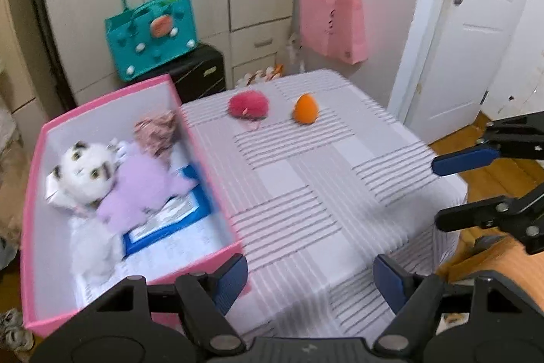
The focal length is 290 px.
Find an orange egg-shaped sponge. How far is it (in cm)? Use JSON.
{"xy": [306, 109], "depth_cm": 43.7}
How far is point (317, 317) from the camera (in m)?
0.295
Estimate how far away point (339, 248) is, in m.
0.324
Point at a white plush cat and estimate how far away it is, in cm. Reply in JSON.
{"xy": [84, 170], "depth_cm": 23.7}
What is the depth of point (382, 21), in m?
0.862
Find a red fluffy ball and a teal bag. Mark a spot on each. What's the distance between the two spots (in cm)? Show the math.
Red fluffy ball: at (249, 106), depth ≈ 43.3 cm
Teal bag: at (151, 32), depth ≈ 67.8 cm
Offset in the image plane ≈ 51.8 cm
Depth offset = 67.8 − 43.3 = 24.5 cm
Distance = √(offset in the image plane² + depth offset²) = √(51.8² + 24.5²) = 57.3 cm
